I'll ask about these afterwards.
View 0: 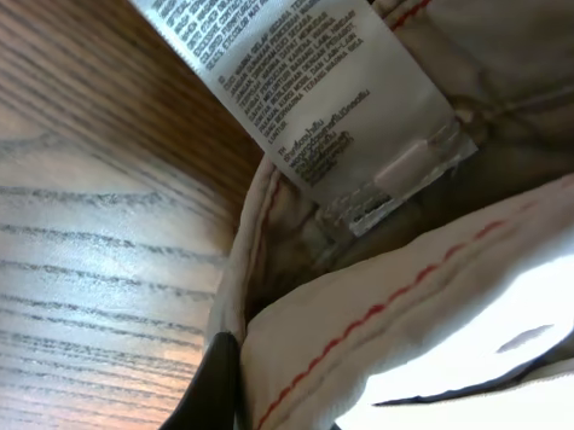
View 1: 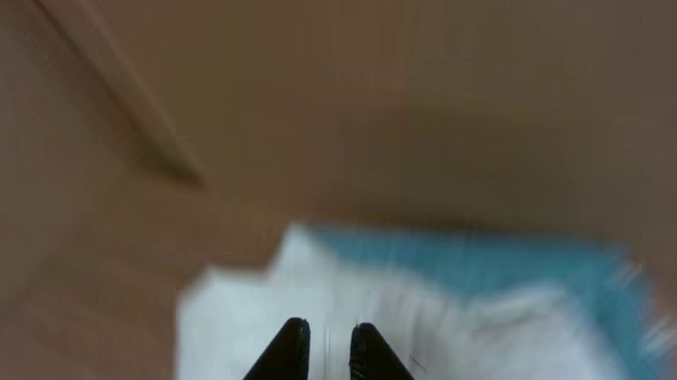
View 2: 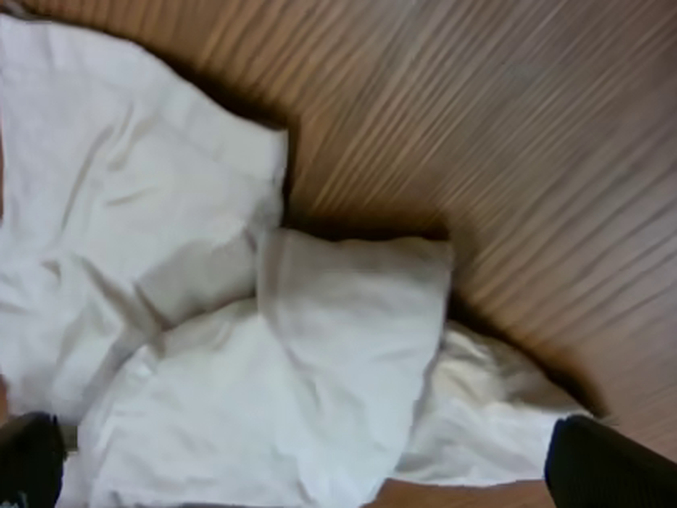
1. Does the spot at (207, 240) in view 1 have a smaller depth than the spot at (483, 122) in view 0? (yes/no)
No
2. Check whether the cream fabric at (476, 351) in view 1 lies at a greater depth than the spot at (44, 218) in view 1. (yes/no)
No
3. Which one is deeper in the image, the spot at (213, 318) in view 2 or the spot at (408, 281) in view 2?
spot at (213, 318) in view 2
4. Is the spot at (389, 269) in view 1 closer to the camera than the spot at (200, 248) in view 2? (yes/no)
Yes
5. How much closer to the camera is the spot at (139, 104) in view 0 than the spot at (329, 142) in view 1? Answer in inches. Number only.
7.7
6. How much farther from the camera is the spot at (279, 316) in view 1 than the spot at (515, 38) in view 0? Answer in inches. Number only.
6.9
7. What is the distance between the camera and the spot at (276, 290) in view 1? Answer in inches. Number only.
11.6
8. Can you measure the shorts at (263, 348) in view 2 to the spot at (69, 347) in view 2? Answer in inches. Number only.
9.0
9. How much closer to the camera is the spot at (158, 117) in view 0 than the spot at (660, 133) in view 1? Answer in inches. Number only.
3.6
